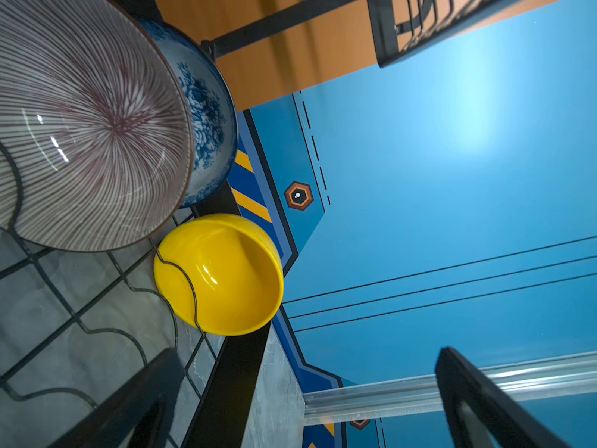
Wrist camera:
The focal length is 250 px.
If I'm looking through this camera, how far away is the pinkish striped bowl seen at [72, 128]?
Approximately 6.1 inches.

What's nearer the camera in this picture, the yellow bowl seen at [219, 275] or the blue-white floral bowl seen at [205, 128]?
Looks like the blue-white floral bowl.

What is the depth value of the spot at [35, 92]?
The camera is 5.6 inches from the spot at [35, 92].

When you look at this photo, can you tell me which of the two, the spot at [174, 46] or the spot at [44, 177], is positioned farther away from the camera that took it?
The spot at [174, 46], by depth.

Find the depth of the spot at [16, 241].
Somewhere near 5.3 inches.

What's the camera depth reading for the spot at [583, 105]?
11.9 inches, roughly.

Which of the spot at [558, 375] and the spot at [27, 297] is the camera farther from?
The spot at [558, 375], it's more distant.

Estimate, in the real 3D scene, the distance from the spot at [27, 297] to the pinkish striped bowl seen at [72, 128].
My estimate is 3.7 inches.

